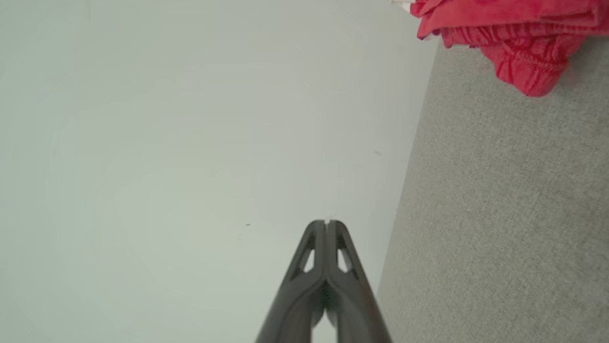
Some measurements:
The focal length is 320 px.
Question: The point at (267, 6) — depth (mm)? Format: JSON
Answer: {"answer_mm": 494}

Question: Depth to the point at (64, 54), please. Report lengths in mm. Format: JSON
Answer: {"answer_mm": 512}

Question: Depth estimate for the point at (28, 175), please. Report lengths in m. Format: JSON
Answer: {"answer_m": 0.561}

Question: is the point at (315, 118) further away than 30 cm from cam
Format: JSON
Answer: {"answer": true}

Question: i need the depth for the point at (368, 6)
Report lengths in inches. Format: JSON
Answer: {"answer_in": 19.3}

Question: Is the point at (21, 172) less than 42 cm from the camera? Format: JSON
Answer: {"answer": false}

